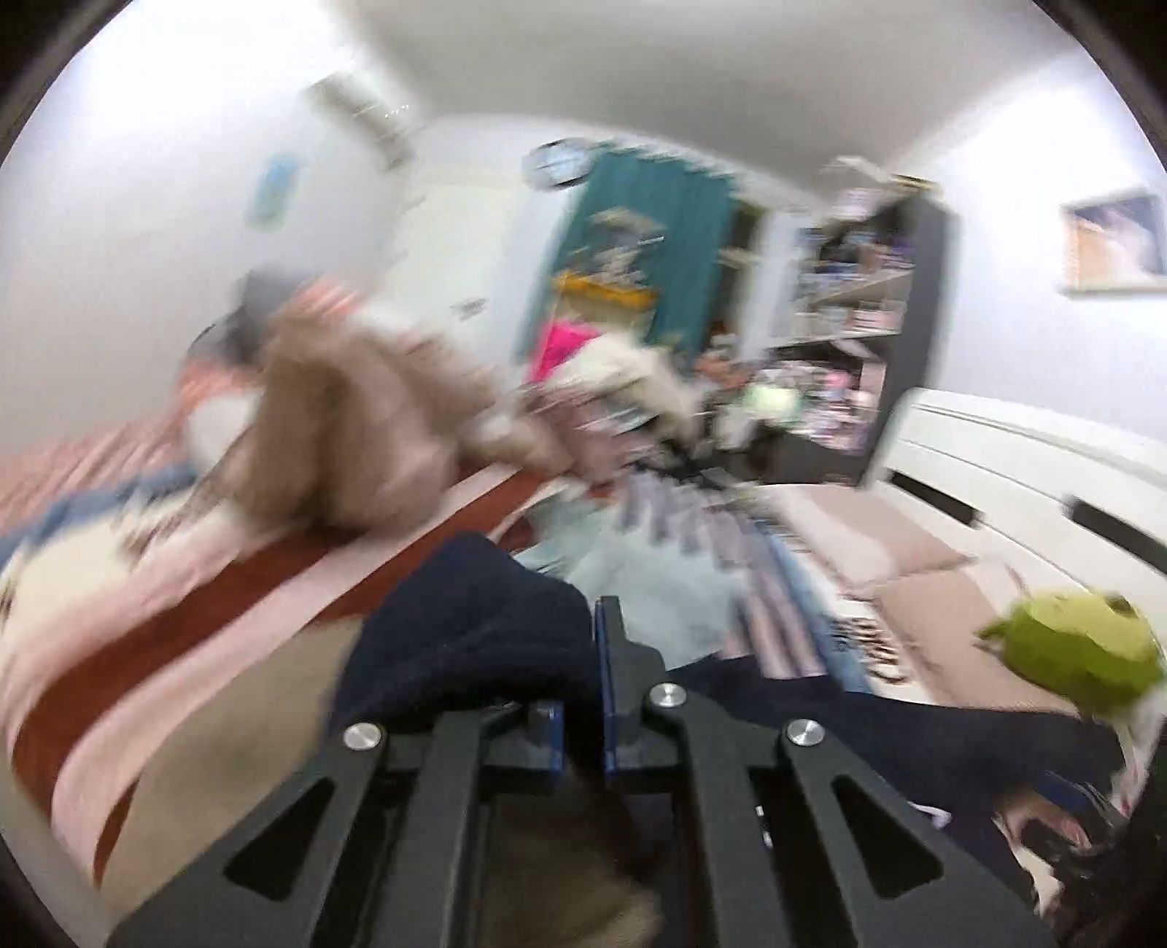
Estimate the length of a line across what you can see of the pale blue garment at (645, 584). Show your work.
Physical span: about 25.2 cm
Endpoints: (532, 516), (725, 632)
Apparent span = sqrt((725 - 532)^2 + (632 - 516)^2) = 225 px
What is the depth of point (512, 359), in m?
3.047
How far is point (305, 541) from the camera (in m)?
0.467
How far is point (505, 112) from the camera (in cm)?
244.6
